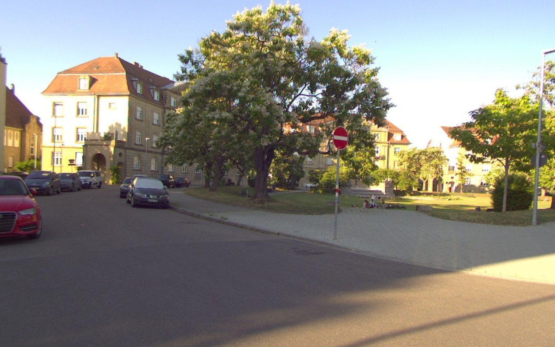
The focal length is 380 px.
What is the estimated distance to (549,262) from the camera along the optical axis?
834 cm

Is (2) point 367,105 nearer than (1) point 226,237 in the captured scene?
No

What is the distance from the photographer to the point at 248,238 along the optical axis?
9.35 metres

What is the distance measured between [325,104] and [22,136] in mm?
67372

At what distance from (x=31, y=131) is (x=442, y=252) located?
7751cm

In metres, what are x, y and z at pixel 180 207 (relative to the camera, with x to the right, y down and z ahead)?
(-4.61, 1.53, 17.43)

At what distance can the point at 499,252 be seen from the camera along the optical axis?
911cm

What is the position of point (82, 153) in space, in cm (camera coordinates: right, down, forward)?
(-2974, -300, 5546)

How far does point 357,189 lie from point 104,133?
48008 mm

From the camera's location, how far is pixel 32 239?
8.01 metres

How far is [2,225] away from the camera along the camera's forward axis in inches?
287

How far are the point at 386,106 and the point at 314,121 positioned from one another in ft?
15.1

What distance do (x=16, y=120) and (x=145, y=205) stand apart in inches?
2500

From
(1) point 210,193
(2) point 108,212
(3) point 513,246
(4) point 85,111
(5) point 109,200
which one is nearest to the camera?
(3) point 513,246

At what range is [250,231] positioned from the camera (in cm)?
1106

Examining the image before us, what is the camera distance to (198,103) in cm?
1985

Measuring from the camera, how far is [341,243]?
926cm

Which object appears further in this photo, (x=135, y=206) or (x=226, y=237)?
(x=135, y=206)

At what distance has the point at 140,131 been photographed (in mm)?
62439

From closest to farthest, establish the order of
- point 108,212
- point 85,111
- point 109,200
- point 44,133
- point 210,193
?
point 108,212 < point 109,200 < point 210,193 < point 44,133 < point 85,111

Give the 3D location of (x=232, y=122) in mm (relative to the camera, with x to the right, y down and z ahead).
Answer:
(-2333, -2523, 19253)

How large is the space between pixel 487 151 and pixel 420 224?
29.1 ft

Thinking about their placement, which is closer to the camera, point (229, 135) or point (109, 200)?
point (109, 200)
